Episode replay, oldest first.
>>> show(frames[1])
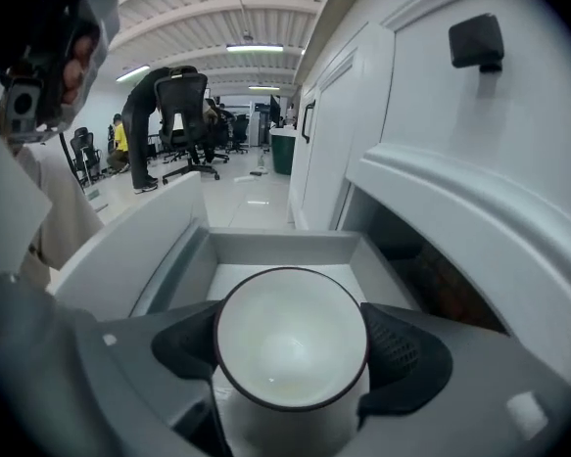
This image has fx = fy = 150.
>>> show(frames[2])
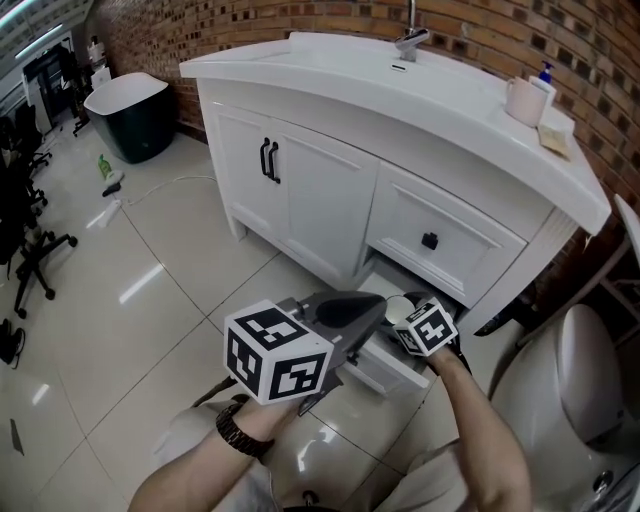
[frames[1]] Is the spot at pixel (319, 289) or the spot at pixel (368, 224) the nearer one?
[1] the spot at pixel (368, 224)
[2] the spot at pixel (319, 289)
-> [2] the spot at pixel (319, 289)
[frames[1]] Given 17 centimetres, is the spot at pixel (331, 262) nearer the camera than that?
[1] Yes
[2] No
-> [2] No
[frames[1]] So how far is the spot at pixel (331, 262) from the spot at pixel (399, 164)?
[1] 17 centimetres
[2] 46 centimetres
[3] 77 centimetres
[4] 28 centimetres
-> [1] 17 centimetres
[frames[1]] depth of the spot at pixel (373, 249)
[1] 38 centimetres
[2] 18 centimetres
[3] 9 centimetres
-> [2] 18 centimetres
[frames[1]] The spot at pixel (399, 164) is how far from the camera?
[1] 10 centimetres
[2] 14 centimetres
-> [1] 10 centimetres
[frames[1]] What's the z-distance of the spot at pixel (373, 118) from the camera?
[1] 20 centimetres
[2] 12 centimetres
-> [2] 12 centimetres
